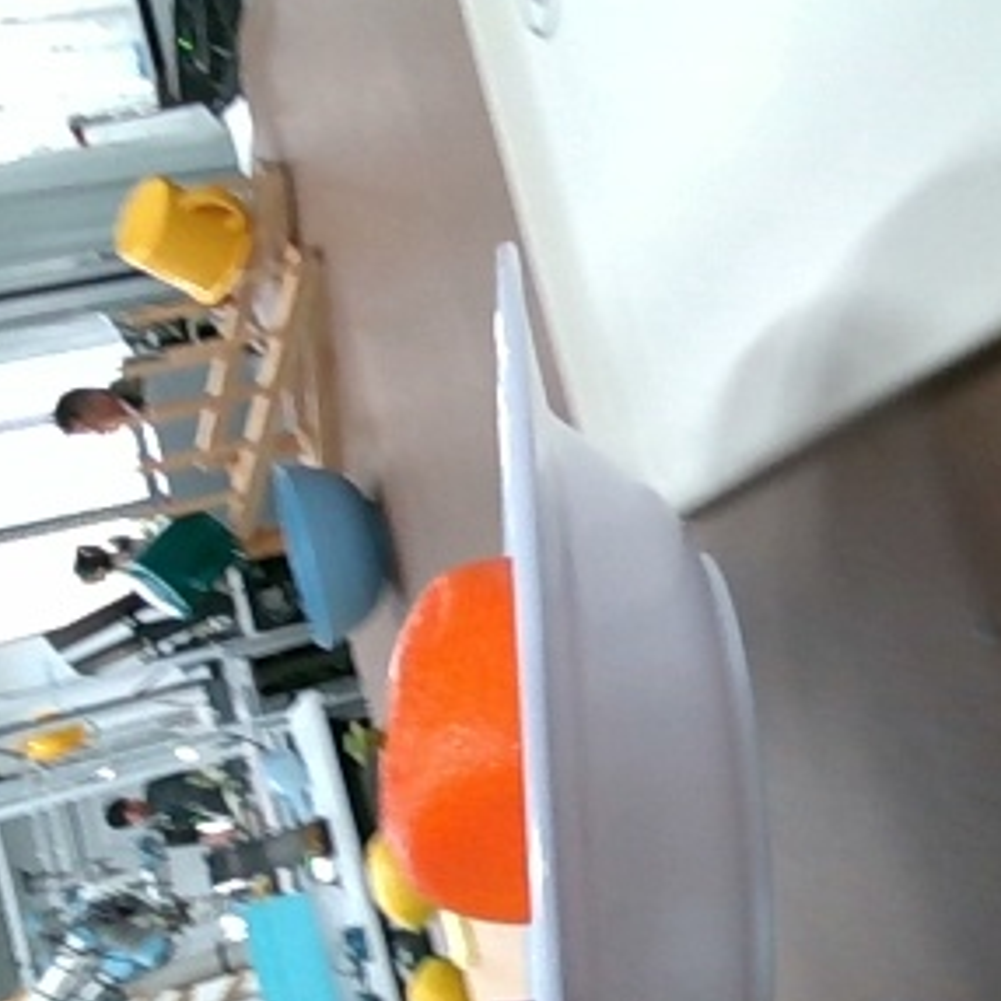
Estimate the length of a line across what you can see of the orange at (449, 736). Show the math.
Real size ≈ 6.1 cm
Endpoints: (442, 574), (457, 913)
Size in pixels = √((457 - 442)² + (913 - 574)²) = 339 px
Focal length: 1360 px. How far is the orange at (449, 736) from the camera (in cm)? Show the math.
Distance from the camera = focal length × real size / size in pixels = 1360 × 6.1 / 339 = 24.5 cm
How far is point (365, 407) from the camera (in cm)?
90.1
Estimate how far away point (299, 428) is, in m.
1.087
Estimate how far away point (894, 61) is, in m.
0.246
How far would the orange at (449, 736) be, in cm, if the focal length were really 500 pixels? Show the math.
Distance from the camera = focal length × real size / size in pixels = 500 × 6.1 / 339 = 9.0 cm
